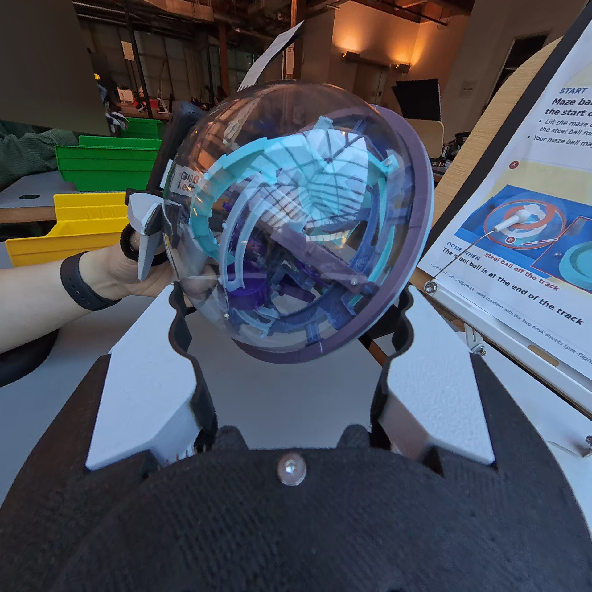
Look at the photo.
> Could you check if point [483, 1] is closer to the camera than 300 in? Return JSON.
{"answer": true}
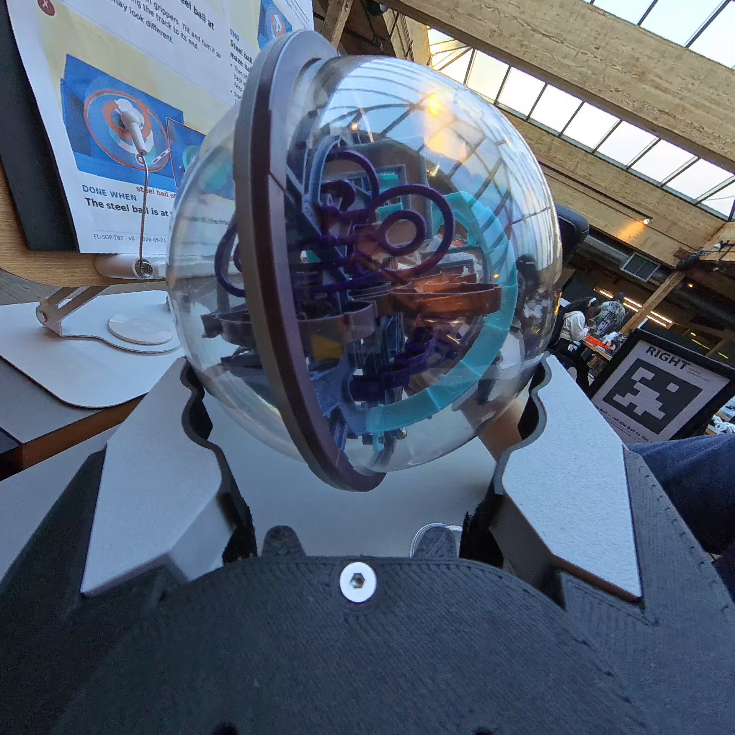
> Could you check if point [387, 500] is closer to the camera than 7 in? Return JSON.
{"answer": false}
